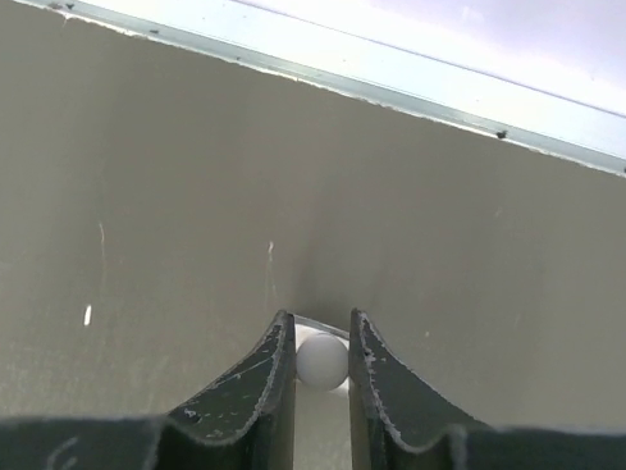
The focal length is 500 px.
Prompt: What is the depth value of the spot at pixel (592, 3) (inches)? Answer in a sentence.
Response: The depth of the spot at pixel (592, 3) is 7.5 in.

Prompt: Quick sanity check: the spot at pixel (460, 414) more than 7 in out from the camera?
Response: No

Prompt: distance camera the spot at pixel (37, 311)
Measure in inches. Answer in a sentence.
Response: Looking through the camera, the spot at pixel (37, 311) is about 7.8 in away.

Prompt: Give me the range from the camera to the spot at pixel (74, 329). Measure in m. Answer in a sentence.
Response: The range from the camera to the spot at pixel (74, 329) is 0.198 m.

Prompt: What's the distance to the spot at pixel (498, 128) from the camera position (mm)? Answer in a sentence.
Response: The spot at pixel (498, 128) has a depth from the camera of 220 mm.

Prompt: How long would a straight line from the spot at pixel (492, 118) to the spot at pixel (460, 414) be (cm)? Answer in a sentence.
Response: The spot at pixel (492, 118) and the spot at pixel (460, 414) sit about 17.3 cm from each other.

